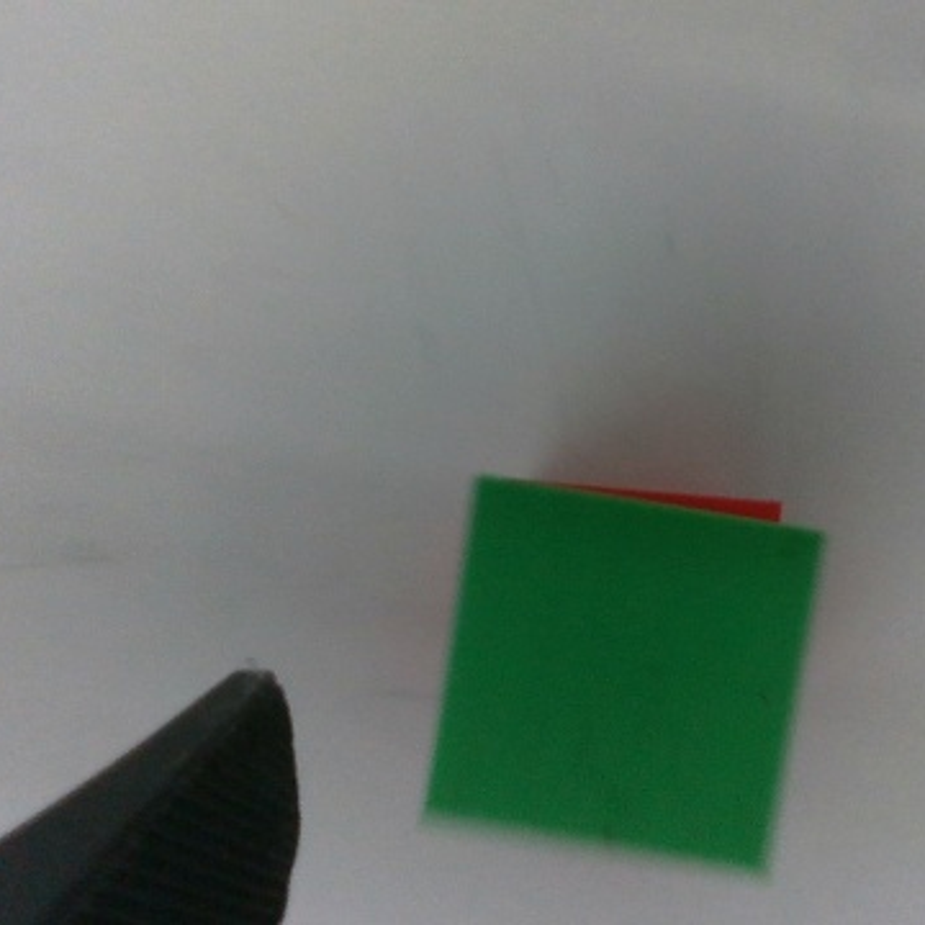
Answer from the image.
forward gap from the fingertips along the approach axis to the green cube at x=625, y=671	0.04 metres
